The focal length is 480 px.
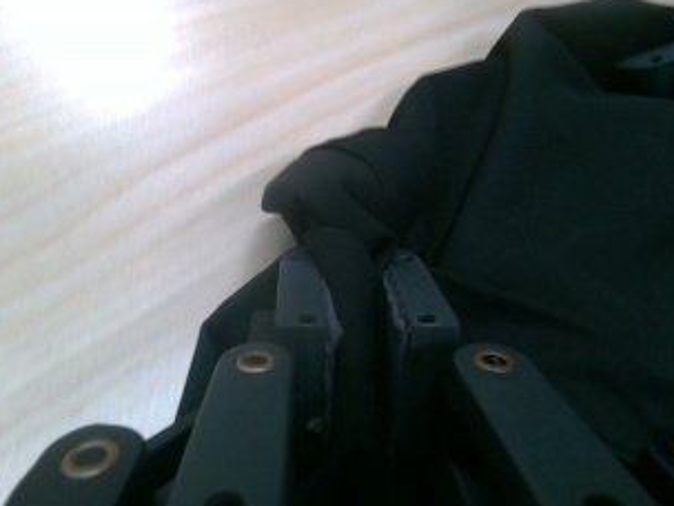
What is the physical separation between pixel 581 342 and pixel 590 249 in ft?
0.117

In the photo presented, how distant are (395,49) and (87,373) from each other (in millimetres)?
155

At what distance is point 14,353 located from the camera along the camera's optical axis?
100mm

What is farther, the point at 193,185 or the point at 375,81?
the point at 375,81

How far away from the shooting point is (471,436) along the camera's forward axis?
0.215 feet

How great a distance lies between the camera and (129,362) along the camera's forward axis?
4.13 inches

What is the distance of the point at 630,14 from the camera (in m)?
0.194

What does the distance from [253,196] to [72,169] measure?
50 millimetres

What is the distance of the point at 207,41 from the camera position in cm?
16.4

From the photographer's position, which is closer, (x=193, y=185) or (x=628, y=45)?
(x=193, y=185)

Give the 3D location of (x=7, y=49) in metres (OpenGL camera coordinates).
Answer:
(-0.103, 0.063, -0.141)

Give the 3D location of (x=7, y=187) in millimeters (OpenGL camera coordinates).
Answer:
(-86, 17, -119)

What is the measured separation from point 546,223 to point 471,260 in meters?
0.034

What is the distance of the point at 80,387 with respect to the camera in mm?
100

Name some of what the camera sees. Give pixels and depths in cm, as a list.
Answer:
- black cloth (542, 211): 15.6 cm

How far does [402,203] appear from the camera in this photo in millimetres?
127

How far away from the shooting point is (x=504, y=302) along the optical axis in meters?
0.130

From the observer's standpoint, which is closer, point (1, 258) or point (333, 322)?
point (333, 322)
